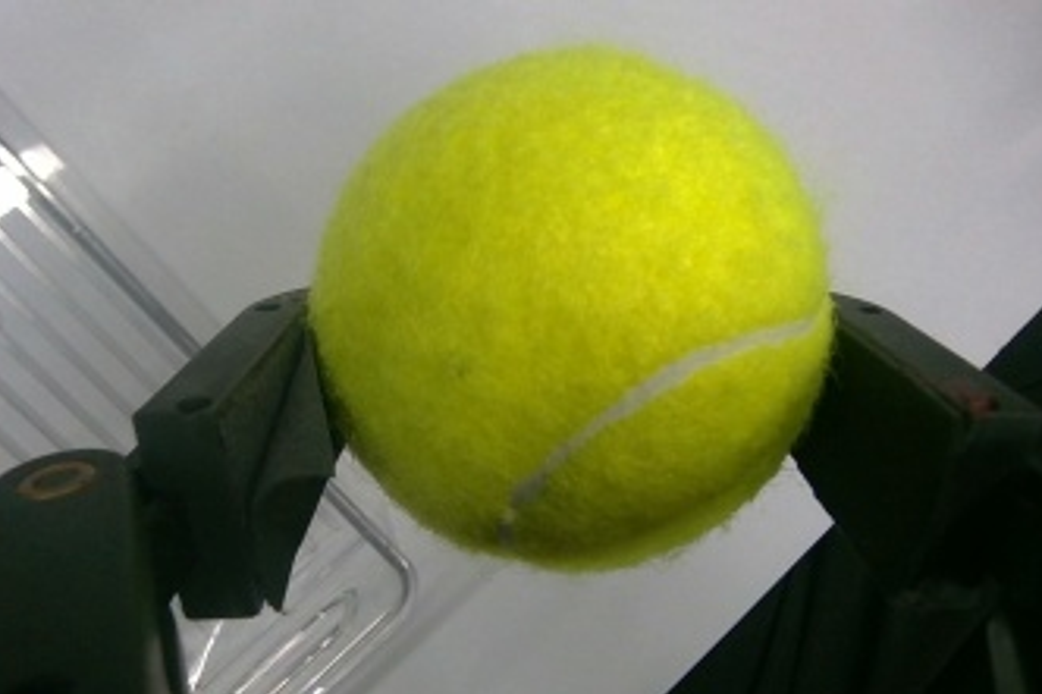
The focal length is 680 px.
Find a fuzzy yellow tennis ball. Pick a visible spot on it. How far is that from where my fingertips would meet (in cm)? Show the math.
Where the fingertips would meet: at (560, 347), depth ~ 10.8 cm
Fuzzy yellow tennis ball: at (569, 303), depth ~ 5.8 cm
Forward = object depth - fingertip depth = 5.8 - 10.8 = -5.0 cm
Right of the fingertips ~ -0.1 cm
Down from the fingertips ~ -0.2 cm
Distance = sqrt(forward**2 + right**2 + down**2) = sqrt((-5.0)**2 + (-0.1)**2 + (-0.2)**2) = 5.0 cm
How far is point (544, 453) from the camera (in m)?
0.063
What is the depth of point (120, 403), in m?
0.209
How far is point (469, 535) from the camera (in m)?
0.073
